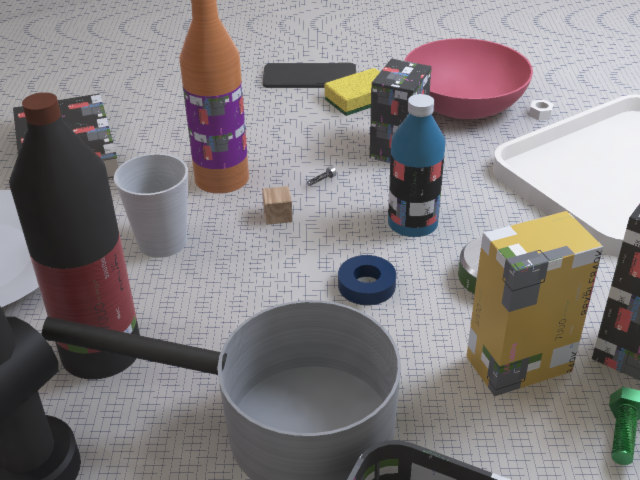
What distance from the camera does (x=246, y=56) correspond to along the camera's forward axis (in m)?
1.489

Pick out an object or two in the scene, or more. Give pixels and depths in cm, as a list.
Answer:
- box (531, 301): 81.6 cm

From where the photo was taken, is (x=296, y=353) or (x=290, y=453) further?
(x=296, y=353)

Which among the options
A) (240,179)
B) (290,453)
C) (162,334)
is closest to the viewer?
(290,453)

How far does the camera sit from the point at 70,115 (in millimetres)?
1281

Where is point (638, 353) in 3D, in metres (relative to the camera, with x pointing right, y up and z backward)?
(0.327, -0.116, -0.885)

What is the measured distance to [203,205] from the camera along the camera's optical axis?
1.154 metres

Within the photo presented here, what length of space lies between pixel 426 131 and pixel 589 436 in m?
0.387

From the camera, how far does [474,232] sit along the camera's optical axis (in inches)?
43.34

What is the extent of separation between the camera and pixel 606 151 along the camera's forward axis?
123.7cm

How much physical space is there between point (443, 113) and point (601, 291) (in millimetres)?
400

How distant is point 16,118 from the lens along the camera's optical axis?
1276 millimetres

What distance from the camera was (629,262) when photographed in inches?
32.79

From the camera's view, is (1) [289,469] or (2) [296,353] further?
(2) [296,353]

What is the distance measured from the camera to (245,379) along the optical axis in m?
0.880

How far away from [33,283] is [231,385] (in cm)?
31.1

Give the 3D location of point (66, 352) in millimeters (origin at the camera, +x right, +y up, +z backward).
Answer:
(-264, -117, -899)

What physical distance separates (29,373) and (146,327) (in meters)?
0.256
